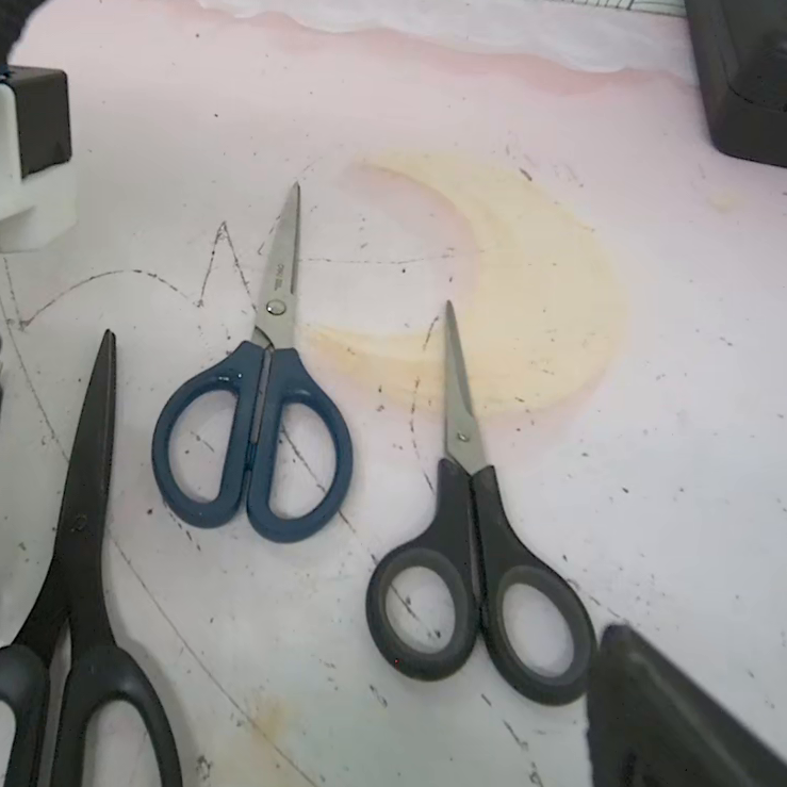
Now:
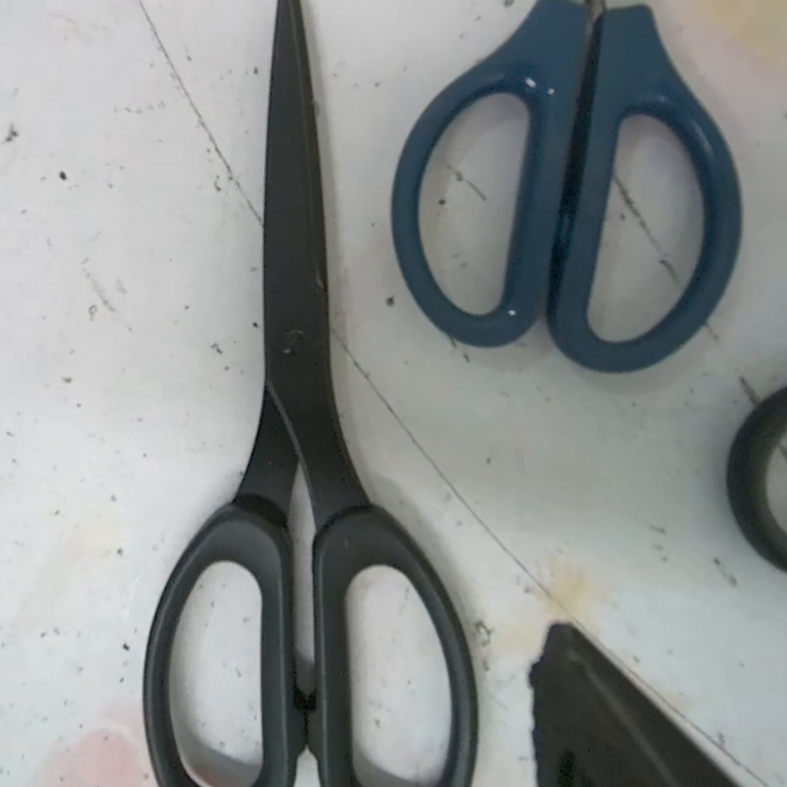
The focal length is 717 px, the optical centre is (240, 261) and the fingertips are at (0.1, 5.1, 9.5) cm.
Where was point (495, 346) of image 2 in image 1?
[213, 528]
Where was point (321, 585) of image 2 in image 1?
[67, 713]
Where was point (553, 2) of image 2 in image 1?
[246, 345]
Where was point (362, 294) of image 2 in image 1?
[131, 507]
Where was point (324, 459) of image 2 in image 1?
[85, 604]
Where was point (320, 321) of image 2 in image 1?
[99, 514]
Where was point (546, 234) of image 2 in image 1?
[241, 457]
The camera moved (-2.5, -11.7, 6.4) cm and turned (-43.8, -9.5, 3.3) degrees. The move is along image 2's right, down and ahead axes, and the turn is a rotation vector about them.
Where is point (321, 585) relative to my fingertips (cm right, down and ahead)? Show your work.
Same point in image 1: (67, 713)
Lens distortion: small
With the camera's turn undone = (67, 713) rotated by (43.8, 9.5, -3.3) degrees = (217, 115)
Disparity in y = 115 - 585 = -470 px
Pixels from centre = 115 - 261 = -146 px
Depth = (focal length * move down - pixels from centre * move ahead) / disparity = (717 * (-11.7) - (-146) * 6.4) / (-470) = (-8388.9 - (-934.4)) / (-470) = -7454.5 / (-470) = 15.9 cm
Right of the camera ≈ 1.8 cm
Down from the camera ≈ 6.7 cm
Offset = (right, down, depth) - fingertips = (1.8, 6.7, 15.9) - (0.1, 5.1, 9.5) = (1.7, 1.6, 6.4) cm
Between the fingers? no
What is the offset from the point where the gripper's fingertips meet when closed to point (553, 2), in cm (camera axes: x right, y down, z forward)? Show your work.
Same point in image 1: (246, 345)
Lens distortion: small, but non-square pixels can throw off triangulation
Estimated depth ≈ 15.0 cm
Right of the camera ≈ 6.6 cm
Down from the camera ≈ -5.1 cm
Offset = (right, down, depth) - fingertips = (6.6, -5.1, 15.0) - (0.1, 5.1, 9.5) = (6.5, -10.2, 5.5) cm
Between the fingers? no
